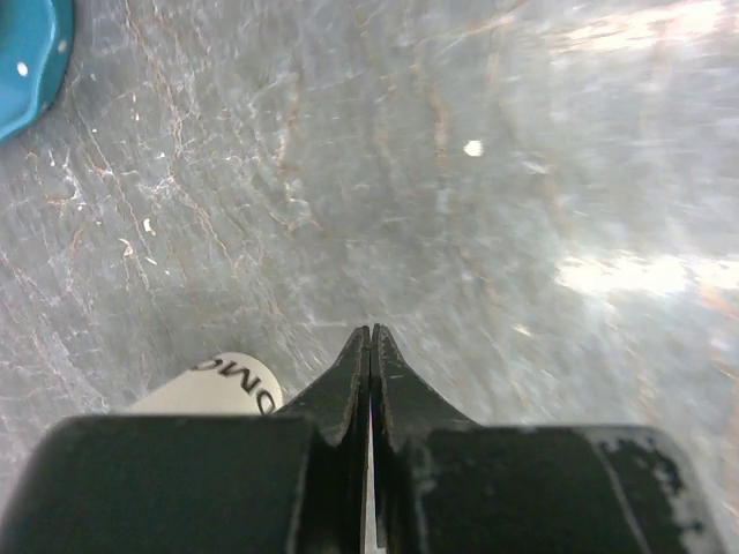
The camera depth at the point at (x=34, y=271) is 12.6 in.
The Euclidean distance from the point at (x=186, y=51) to the point at (x=719, y=226) measures 11.1 in.
Along the camera's viewing axis, the point at (x=95, y=322) is 12.6 in out.
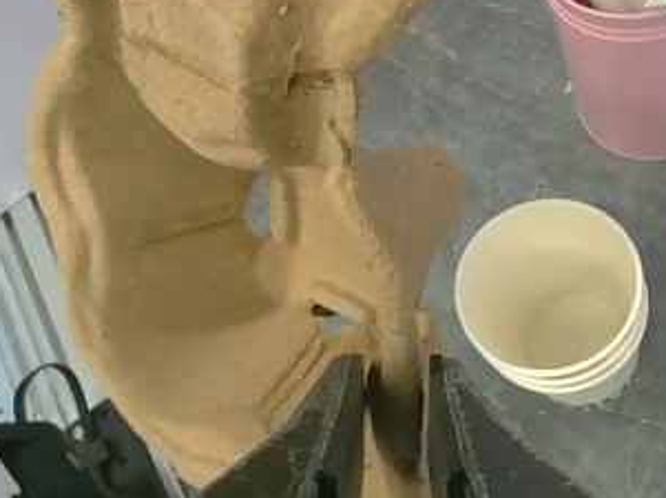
The camera depth at the point at (x=160, y=27) is 5.5 in.
The Euclidean distance from the point at (x=472, y=302) to the point at (x=363, y=140) measures 10.3 in.
Along the camera's viewing axis, the point at (x=138, y=54) is 5.8 in out.
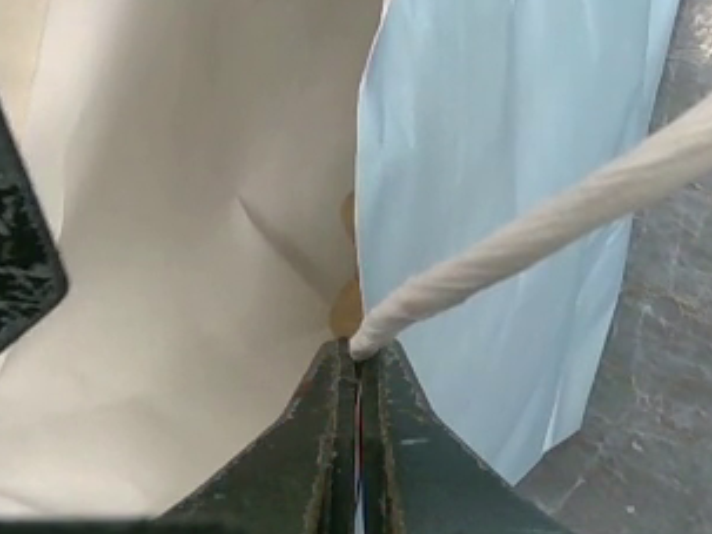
The camera depth at the point at (x=142, y=269) is 12.6 in.
The Euclidean distance from the point at (x=19, y=76) to the point at (x=266, y=114) measures 5.3 in.
Along the camera's viewing axis, the point at (x=511, y=1) is 7.2 in out.
